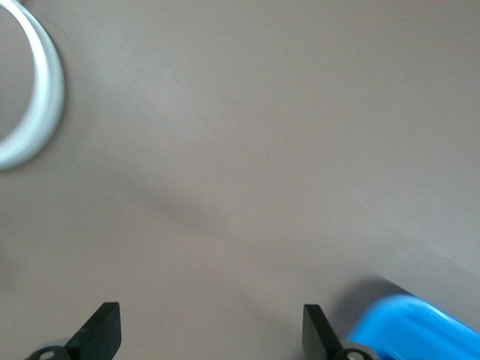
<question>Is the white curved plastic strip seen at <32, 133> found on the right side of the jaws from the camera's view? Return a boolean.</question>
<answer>false</answer>
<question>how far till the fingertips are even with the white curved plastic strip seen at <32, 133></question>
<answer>5.3 inches</answer>
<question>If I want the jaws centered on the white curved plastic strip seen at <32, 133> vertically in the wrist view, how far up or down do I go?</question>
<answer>up 4.4 inches</answer>
